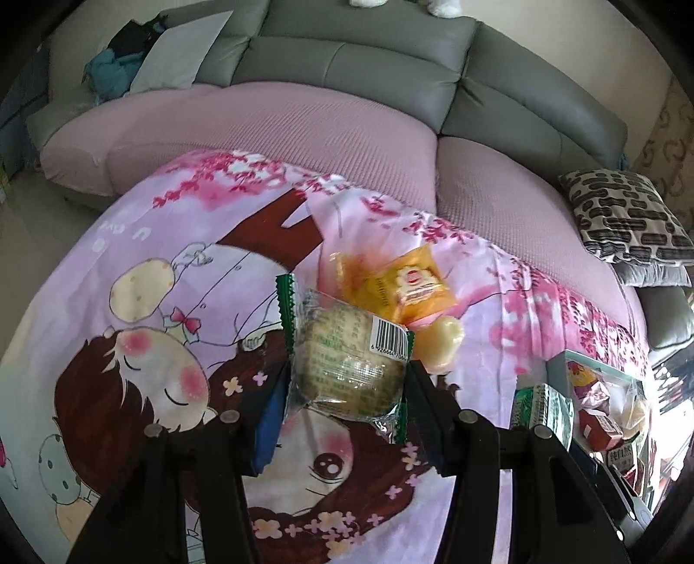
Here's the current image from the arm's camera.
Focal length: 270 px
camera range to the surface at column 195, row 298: 18 cm
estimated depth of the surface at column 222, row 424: 7 cm
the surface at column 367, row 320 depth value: 12 cm
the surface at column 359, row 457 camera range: 16 cm
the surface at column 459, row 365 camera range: 21 cm
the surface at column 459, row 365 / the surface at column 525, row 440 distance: 16 cm
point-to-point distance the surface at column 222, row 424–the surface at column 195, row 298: 15 cm
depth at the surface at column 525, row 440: 6 cm
